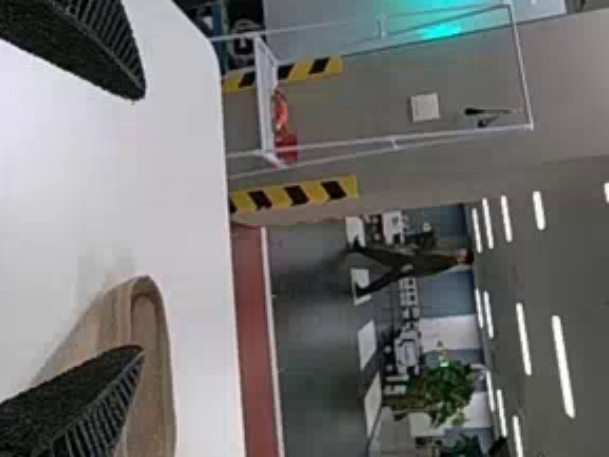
Does the plant at (447, 390) lie farther from the camera than the surface at (477, 196)?
(A) Yes
(B) No

A

What's the spatial distance between the plant at (447, 390) and the surface at (241, 365)?
(A) 7.3 m
(B) 1.8 m
(C) 3.6 m
(D) 0.9 m

A

camera to the surface at (142, 152) distance pls
(A) 0.5 m
(B) 0.3 m

A

The surface at (256, 403) is how far from the camera?
(A) 2.8 m
(B) 5.5 m

A

what depth is the surface at (76, 350) at
(A) 1.4 m
(B) 0.4 m
(C) 0.7 m

B

distance camera the surface at (570, 106)
(A) 1.0 m
(B) 2.0 m

B

what depth is the surface at (241, 365) at
(A) 1.8 m
(B) 2.6 m

B

